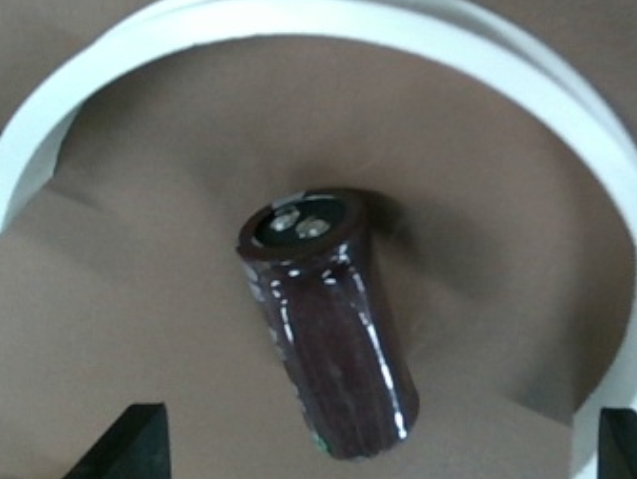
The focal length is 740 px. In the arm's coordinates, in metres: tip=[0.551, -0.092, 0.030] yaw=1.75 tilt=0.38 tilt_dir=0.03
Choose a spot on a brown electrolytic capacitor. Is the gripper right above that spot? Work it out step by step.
Brown electrolytic capacitor: pixel (327, 325)
Where the gripper would land: (389, 400)
Error right in the picture ≈ -0.013 m
Error up in the picture ≈ 0.025 m
Picture right, in the arm's axes = (cos(yaw), sin(yaw)) = (cos(1.75), sin(1.75)) = (-0.178, 0.984)
Picture up, in the arm's axes = (-sin(yaw), cos(yaw)) = (-0.984, -0.178)
Move = error right * picture right + error up * picture up = -0.013 * (-0.178, 0.984) + 0.025 * (-0.984, -0.178) = (-0.022, -0.017) m
Goal = tip + move = (0.551, -0.092) + (-0.022, -0.017) = (0.529, -0.109) m
Distance to move = sqrt((-0.022)^2 + (-0.017)^2) = 0.028 m
Lined up (within 0.02 m)? 0.028 >= 0.02, so no
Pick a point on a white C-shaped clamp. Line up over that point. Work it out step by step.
White C-shaped clamp: pixel (384, 18)
Where the gripper would land: (389, 400)
Error right in the picture ≈ 0.003 m
Error up in the picture ≈ 0.094 m
Picture right, in the arm's axes = (cos(yaw), sin(yaw)) = (cos(1.75), sin(1.75)) = (-0.178, 0.984)
Picture up, in the arm's axes = (-sin(yaw), cos(yaw)) = (-0.984, -0.178)
Move = error right * picture right + error up * picture up = 0.003 * (-0.178, 0.984) + 0.094 * (-0.984, -0.178) = (-0.093, -0.014) m
Goal = tip + move = (0.551, -0.092) + (-0.093, -0.014) = (0.458, -0.106) m
Distance to move = sqrt((-0.093)^2 + (-0.014)^2) = 0.094 m
Lined up before moving (within 0.02 m)? 0.094 >= 0.02, so no
